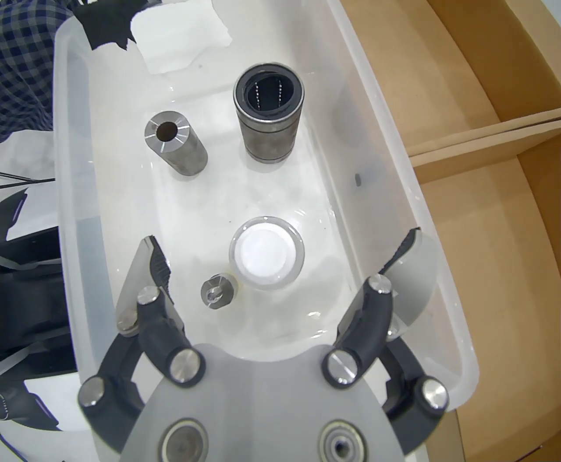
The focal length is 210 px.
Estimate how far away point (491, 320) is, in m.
0.18
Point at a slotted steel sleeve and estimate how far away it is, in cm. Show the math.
Pixel: (175, 142)
Edge pixels: (162, 158), (192, 128)
Apparent size = √((192 - 162)² + (158 - 128)²) = 42 px
Actual size ≈ 3.4 cm
Distance = focal length · actual size / apparent size = 210 · 3.4 / 42 = 17.0 cm
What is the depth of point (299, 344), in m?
0.19
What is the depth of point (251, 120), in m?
0.15
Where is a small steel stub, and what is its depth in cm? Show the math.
Pixel: (218, 291)
Edge pixels: (212, 276), (226, 305)
Apparent size = √((226 - 212)² + (305 - 276)²) = 32 px
Actual size ≈ 2.3 cm
Distance = focal length · actual size / apparent size = 210 · 2.3 / 32 = 15.1 cm
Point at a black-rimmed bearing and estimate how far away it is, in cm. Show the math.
Pixel: (268, 117)
Edge pixels: (239, 120), (302, 104)
Apparent size = √((302 - 239)² + (120 - 104)²) = 65 px
Actual size ≈ 4.7 cm
Distance = focal length · actual size / apparent size = 210 · 4.7 / 65 = 15.2 cm
